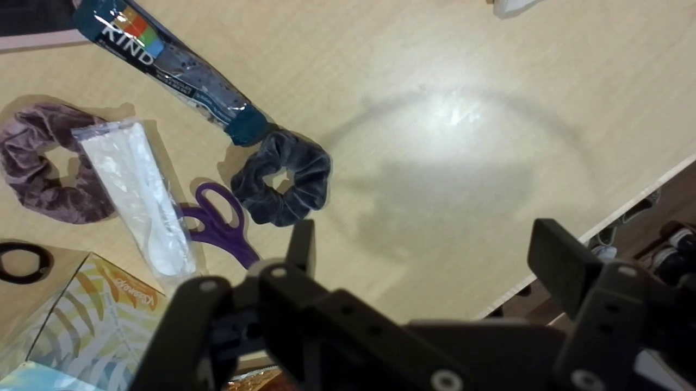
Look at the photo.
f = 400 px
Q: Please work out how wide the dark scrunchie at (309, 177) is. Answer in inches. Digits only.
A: 3.5
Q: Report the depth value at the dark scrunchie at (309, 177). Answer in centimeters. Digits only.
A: 40.1
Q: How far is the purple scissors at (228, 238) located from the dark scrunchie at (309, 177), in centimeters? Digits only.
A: 11.2
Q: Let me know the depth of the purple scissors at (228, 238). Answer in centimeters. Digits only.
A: 42.5
